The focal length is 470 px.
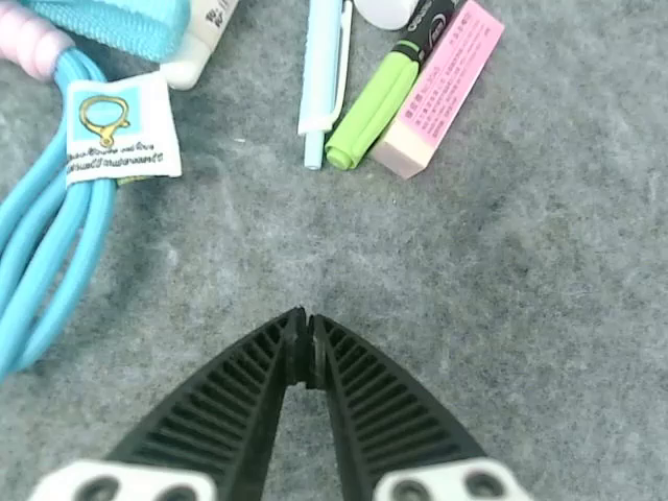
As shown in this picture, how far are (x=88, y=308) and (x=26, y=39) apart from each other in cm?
7.3

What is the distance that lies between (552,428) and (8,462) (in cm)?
15.5

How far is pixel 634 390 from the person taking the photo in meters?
0.158

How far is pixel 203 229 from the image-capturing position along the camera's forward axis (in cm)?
13.6

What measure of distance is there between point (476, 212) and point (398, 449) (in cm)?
9.0

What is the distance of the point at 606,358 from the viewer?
0.157 meters

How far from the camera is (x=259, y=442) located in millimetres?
95

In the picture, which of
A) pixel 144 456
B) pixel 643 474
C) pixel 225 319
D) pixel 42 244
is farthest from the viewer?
pixel 643 474

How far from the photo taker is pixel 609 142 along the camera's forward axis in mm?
167

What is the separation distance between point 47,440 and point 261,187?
0.288ft

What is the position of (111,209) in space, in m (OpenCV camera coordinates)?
(-0.057, -0.010, 0.116)

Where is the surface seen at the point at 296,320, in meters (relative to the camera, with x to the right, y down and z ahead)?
(-0.013, 0.018, 0.124)

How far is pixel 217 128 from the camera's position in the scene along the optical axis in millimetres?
140

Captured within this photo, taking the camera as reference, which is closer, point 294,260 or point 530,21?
point 294,260

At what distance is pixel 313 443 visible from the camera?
0.135m

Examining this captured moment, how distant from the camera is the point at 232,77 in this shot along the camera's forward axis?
0.471 ft

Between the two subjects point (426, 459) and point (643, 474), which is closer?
point (426, 459)

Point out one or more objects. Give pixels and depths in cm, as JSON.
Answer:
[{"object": "highlighter", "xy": [382, 99], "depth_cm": 14.3}]
